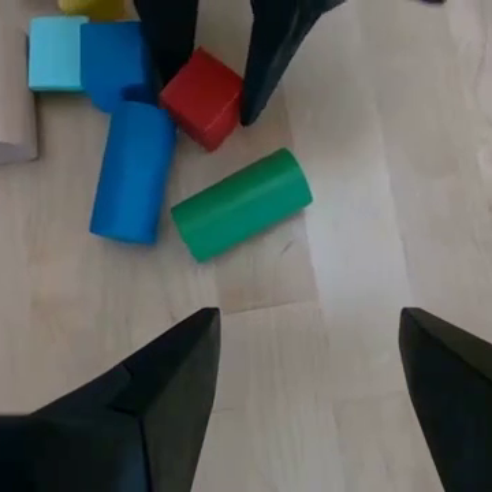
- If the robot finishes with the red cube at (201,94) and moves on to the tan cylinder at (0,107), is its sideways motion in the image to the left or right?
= left
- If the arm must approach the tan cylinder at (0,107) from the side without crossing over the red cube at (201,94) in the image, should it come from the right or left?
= left
